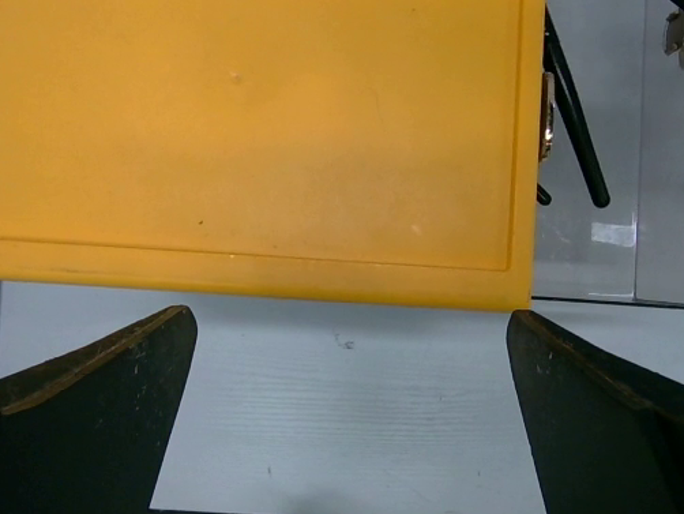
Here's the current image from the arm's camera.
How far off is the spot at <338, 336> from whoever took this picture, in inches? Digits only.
16.8
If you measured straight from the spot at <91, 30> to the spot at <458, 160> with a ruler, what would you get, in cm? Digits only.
14.7
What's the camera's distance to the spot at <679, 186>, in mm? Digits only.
408
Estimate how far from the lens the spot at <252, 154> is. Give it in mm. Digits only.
201
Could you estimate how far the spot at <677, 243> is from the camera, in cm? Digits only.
40.6
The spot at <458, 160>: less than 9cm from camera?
Nope.
